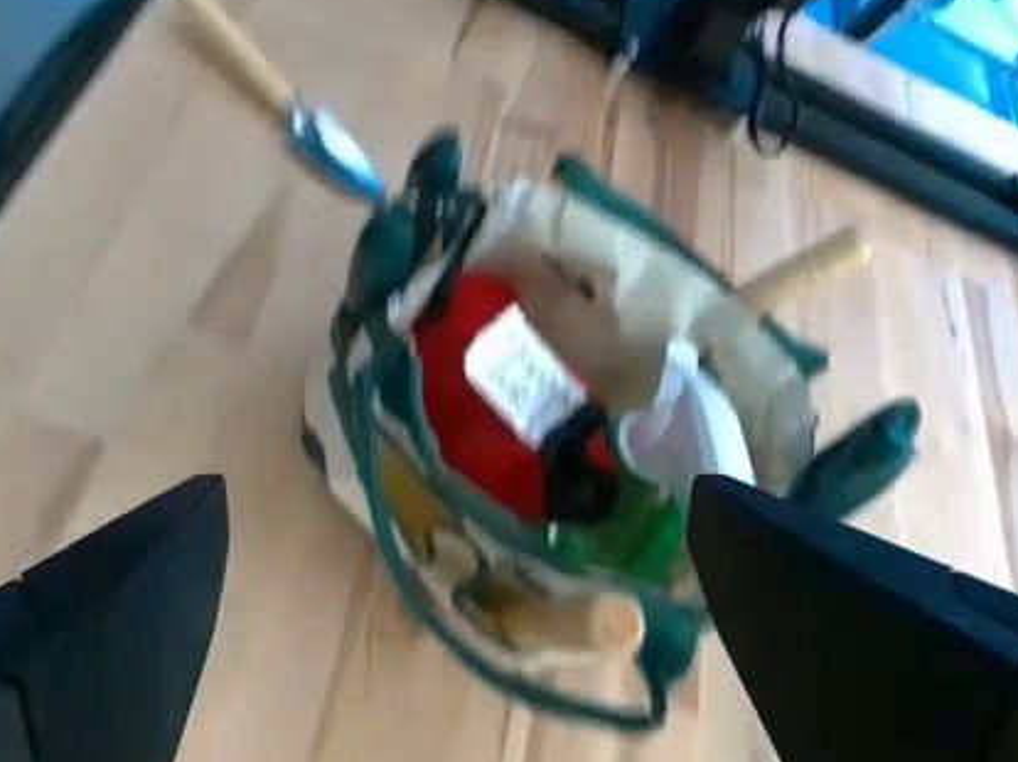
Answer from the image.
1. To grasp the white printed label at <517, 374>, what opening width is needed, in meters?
0.03 m
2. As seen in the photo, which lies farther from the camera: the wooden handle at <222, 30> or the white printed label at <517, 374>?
the wooden handle
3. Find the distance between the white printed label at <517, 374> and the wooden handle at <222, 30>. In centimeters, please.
33 cm
